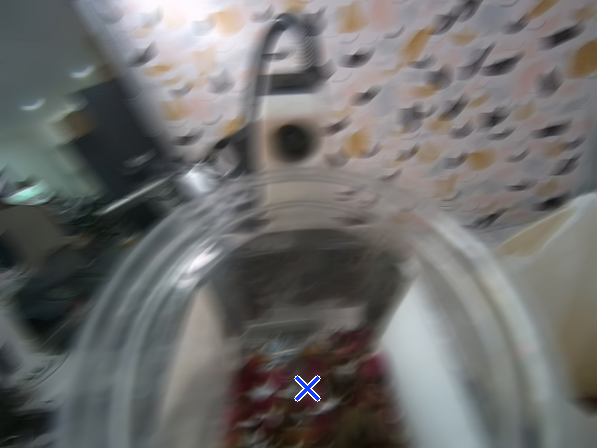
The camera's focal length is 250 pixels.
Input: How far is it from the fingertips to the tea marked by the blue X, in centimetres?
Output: 0.8
